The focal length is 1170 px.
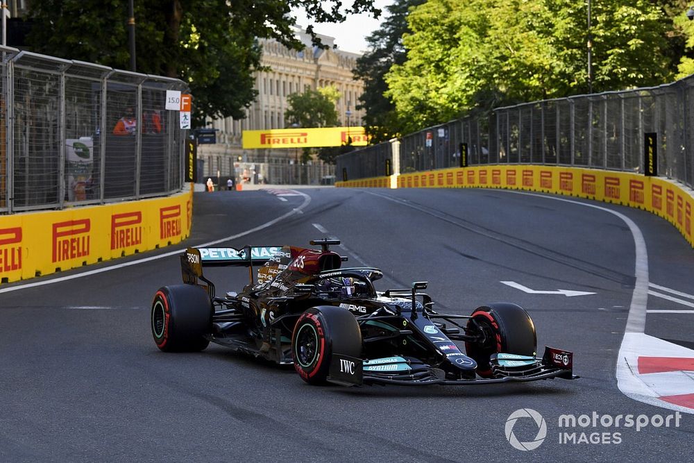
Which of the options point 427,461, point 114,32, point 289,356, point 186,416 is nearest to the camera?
point 427,461

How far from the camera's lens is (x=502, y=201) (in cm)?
3219

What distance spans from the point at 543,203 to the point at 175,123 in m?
11.8

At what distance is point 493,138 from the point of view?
47.3 metres

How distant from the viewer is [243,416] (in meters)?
7.00

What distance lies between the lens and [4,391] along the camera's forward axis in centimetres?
779

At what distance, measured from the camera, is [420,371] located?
7750 mm

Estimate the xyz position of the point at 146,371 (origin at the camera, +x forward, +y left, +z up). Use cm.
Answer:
(874, 150, -104)

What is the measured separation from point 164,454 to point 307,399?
1.71 meters

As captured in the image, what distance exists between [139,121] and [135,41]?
1061cm

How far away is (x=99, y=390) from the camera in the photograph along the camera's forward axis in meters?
7.86

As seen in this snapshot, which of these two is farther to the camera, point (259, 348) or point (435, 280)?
point (435, 280)

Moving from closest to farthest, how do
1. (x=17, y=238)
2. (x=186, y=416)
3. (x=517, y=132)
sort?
(x=186, y=416) → (x=17, y=238) → (x=517, y=132)

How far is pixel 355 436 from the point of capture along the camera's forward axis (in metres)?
6.43

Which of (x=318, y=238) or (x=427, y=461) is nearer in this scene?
(x=427, y=461)

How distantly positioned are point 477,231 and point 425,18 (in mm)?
51826

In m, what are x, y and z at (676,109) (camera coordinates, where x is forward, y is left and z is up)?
(24.88, -7.01, 2.59)

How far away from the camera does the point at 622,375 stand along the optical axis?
8.64 metres

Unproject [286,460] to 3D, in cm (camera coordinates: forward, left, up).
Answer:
(586, 30, -114)

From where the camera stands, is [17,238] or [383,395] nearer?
[383,395]

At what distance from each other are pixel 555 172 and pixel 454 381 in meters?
31.6

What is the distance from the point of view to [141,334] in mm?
10891

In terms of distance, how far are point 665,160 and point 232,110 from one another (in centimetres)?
3097
